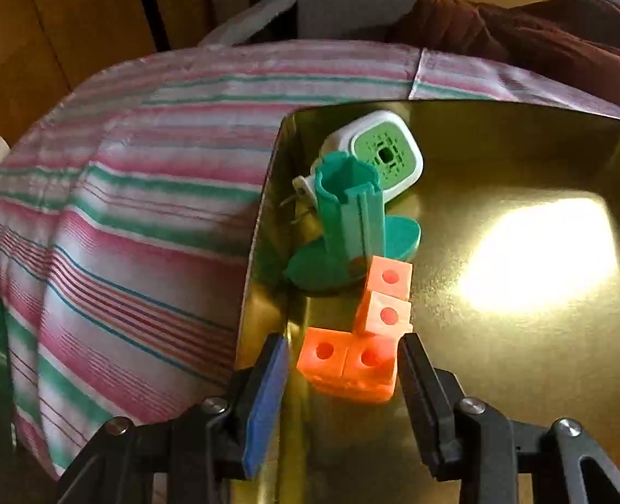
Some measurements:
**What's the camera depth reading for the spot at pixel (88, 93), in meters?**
0.510

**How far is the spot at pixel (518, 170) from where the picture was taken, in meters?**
0.214

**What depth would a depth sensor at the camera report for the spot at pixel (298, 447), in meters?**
0.140

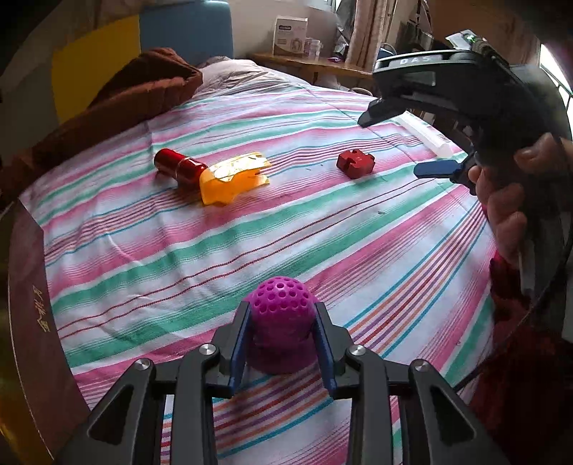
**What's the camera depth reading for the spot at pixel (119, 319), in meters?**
0.112

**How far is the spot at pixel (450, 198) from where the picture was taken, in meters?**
0.228

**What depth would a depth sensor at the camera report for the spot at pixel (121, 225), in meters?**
0.157

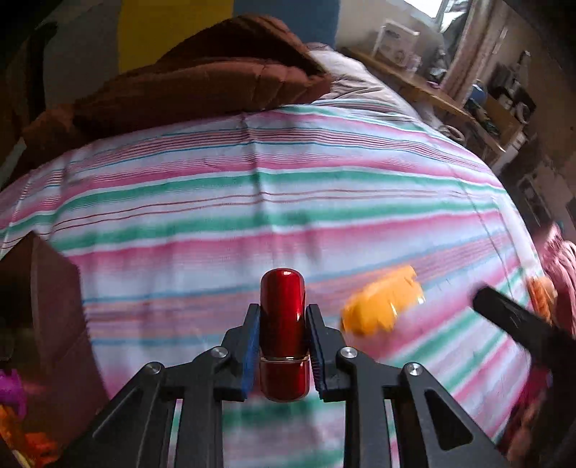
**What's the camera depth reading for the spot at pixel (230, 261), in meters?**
0.157

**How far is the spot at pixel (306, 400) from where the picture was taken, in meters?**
0.119

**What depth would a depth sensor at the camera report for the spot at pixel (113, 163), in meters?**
0.181

